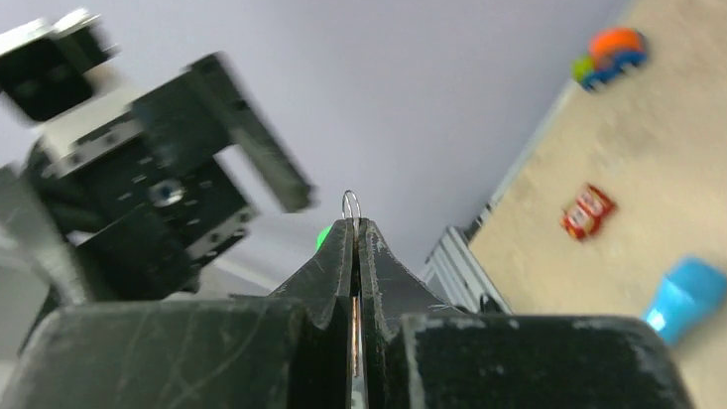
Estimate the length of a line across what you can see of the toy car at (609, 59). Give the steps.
True size ≈ 6.3 cm
Edge pixels: (596, 36), (618, 74)
Size in the image = sqrt((618 - 596)^2 + (74 - 36)^2) = 44 px
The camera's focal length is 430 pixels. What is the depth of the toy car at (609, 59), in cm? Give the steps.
Depth = focal length * true size / size in the image = 430 * 6.3 / 44 = 61.6 cm
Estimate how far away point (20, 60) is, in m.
0.217
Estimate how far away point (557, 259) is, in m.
0.616
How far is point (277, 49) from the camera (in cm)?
66.4
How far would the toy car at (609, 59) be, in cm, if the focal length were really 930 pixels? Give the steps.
Depth = focal length * true size / size in the image = 930 * 6.3 / 44 = 133.2 cm
